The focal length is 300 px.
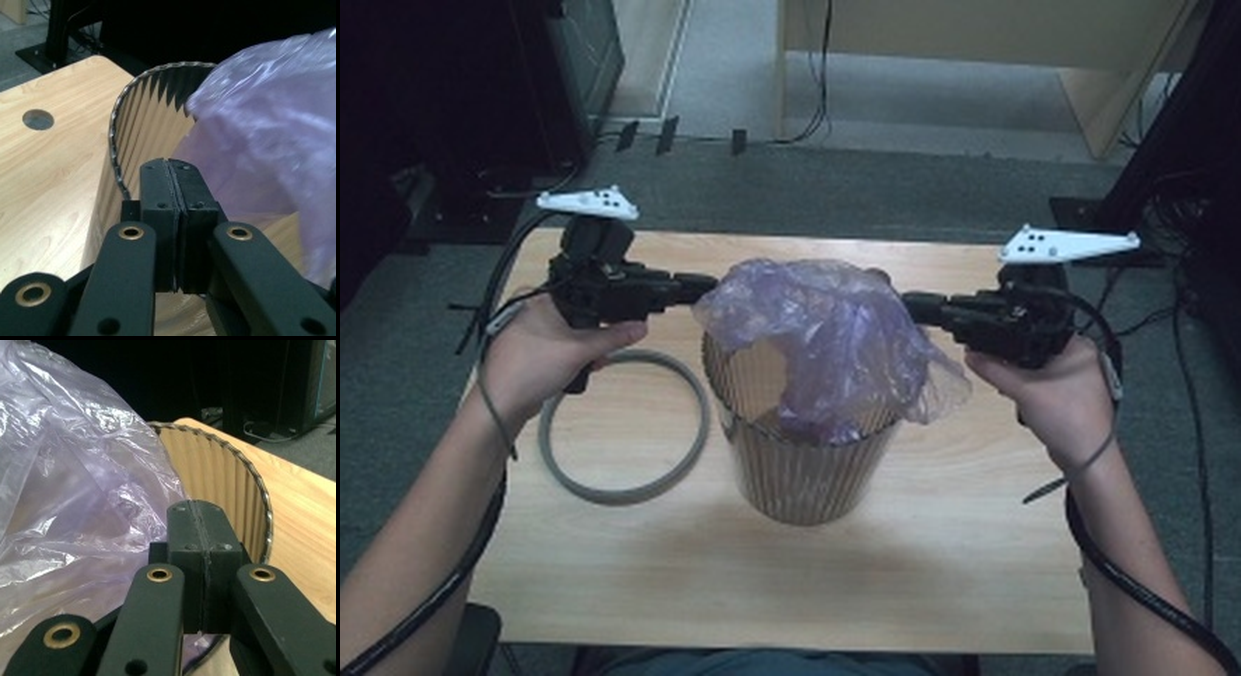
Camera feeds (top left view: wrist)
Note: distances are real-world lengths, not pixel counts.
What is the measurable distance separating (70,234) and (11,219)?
0.074m

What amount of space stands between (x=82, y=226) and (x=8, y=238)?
0.088 meters

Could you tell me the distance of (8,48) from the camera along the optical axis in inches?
63.01

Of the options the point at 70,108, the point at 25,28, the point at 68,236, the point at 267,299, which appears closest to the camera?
the point at 267,299

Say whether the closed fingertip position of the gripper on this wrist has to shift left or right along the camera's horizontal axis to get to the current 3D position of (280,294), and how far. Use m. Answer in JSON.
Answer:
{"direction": "right", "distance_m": 0.020}

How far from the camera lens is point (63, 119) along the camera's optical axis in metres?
0.497

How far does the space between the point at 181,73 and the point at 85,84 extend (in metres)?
0.400

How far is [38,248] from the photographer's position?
34.9 centimetres

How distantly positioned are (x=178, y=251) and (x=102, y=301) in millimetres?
35

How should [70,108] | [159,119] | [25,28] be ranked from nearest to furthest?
[159,119]
[70,108]
[25,28]

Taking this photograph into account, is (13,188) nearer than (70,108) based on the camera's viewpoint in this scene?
Yes

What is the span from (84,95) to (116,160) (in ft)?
1.507

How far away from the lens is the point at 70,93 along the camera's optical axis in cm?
54.6

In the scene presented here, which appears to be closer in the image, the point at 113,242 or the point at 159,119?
the point at 113,242

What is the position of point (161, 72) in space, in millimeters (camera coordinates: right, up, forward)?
(-5, 67, 213)

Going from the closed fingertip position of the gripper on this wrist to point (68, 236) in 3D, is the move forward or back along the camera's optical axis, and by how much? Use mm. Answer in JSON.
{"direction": "forward", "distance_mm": 259}

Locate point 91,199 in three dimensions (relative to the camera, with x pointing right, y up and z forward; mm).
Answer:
(-108, -44, 419)

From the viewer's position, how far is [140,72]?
1555 millimetres

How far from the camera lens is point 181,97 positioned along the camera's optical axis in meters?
0.237

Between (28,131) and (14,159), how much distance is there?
6.1 cm

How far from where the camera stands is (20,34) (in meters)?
1.719

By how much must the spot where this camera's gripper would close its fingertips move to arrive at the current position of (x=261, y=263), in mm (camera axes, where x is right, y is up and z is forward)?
(19, -11, -53)

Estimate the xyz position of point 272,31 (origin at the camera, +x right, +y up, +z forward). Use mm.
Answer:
(371, 491, 1126)

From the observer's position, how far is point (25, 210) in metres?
0.372

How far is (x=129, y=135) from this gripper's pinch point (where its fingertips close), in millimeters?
107

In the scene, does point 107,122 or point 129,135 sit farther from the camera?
point 107,122

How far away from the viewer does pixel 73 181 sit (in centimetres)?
42.6
